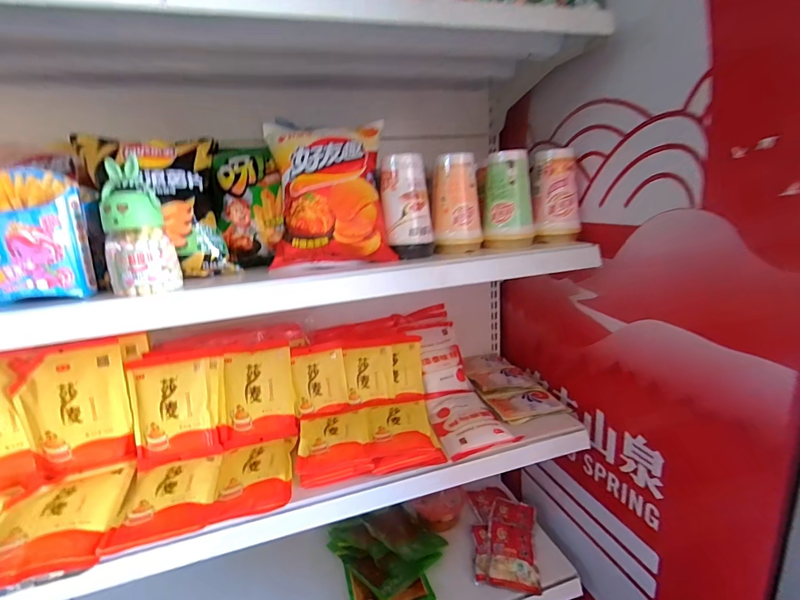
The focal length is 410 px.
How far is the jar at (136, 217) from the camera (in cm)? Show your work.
Opposite edges: (129, 154), (156, 294)
Physical span ≈ 15.2 cm
Apparent span = sqrt((156 - 129)^2 + (294 - 154)^2) = 143 px
Depth = focal length * physical span / apparent span = 410 * 15.2 / 143 = 43.6 cm
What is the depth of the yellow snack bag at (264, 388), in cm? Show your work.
Opposite edges: (259, 343), (259, 443)
Physical span ≈ 16.8 cm
Apparent span = 443 - 343 = 100 px
Depth = focal length * physical span / apparent span = 410 * 16.8 / 100 = 68.9 cm
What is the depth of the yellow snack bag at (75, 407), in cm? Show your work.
Opposite edges: (59, 345), (81, 472)
Physical span ≈ 18.9 cm
Apparent span = sqrt((81 - 59)^2 + (472 - 345)^2) = 129 px
Depth = focal length * physical span / apparent span = 410 * 18.9 / 129 = 60.1 cm
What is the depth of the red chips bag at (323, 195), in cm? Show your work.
Opposite edges: (330, 129), (330, 263)
Physical span ≈ 18.0 cm
Apparent span = 263 - 129 = 134 px
Depth = focal length * physical span / apparent span = 410 * 18.0 / 134 = 55.1 cm
